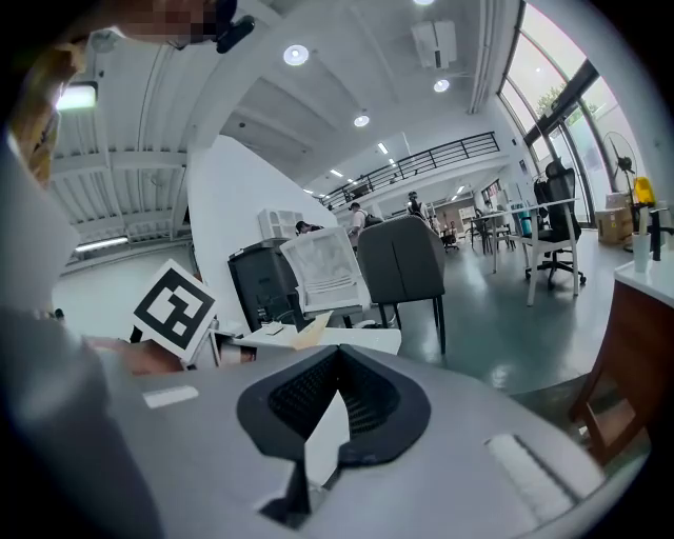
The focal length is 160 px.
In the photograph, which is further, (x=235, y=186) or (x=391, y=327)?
(x=235, y=186)

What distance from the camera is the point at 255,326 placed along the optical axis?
1.370 metres

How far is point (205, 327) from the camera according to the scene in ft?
0.340

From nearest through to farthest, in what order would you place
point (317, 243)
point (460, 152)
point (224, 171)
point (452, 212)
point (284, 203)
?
point (317, 243), point (224, 171), point (284, 203), point (460, 152), point (452, 212)

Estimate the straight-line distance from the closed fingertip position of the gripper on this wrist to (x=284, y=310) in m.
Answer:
1.311

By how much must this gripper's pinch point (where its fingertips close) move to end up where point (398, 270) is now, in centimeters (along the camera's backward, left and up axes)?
(-61.0, -28.9, 4.6)

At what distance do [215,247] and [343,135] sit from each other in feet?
20.973

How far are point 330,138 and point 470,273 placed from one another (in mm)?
6662

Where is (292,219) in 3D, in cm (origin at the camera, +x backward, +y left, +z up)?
(-310.7, 94.3, 100.7)

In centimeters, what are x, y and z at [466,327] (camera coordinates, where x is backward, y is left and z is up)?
(-94.2, -93.6, -43.6)

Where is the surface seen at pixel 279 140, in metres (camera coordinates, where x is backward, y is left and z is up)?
(-4.857, 2.221, 4.854)

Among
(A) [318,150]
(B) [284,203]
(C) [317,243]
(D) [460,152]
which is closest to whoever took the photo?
(C) [317,243]

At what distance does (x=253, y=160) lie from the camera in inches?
105.36

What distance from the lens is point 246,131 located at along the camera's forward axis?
152.43 inches

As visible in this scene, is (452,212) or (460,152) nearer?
(460,152)

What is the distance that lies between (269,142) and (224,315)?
6.431 meters

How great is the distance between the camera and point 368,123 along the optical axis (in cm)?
453.9

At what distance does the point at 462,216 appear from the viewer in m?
4.813

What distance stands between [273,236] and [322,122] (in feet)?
17.075

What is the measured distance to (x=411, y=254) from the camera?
0.668 meters

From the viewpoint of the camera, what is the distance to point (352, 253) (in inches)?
35.25

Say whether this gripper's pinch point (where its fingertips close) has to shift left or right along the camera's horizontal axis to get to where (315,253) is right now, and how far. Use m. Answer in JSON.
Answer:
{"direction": "left", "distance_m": 0.128}

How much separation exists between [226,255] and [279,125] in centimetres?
563.7

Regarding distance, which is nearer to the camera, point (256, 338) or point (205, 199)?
point (256, 338)

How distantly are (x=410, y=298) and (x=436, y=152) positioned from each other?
6069 millimetres

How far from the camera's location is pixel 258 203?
2661mm

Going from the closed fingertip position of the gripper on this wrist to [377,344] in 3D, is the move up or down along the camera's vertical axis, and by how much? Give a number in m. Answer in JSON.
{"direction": "down", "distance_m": 0.152}
